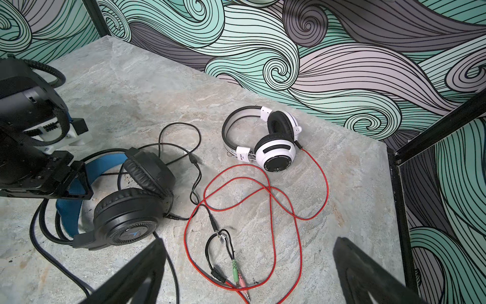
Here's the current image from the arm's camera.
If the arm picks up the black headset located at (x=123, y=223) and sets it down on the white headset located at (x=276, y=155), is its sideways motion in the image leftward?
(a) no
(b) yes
a
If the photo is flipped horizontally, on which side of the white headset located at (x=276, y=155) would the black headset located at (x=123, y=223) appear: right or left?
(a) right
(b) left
a
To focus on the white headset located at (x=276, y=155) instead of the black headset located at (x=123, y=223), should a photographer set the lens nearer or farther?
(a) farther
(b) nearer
a
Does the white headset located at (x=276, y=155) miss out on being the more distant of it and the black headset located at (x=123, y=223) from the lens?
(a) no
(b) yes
a
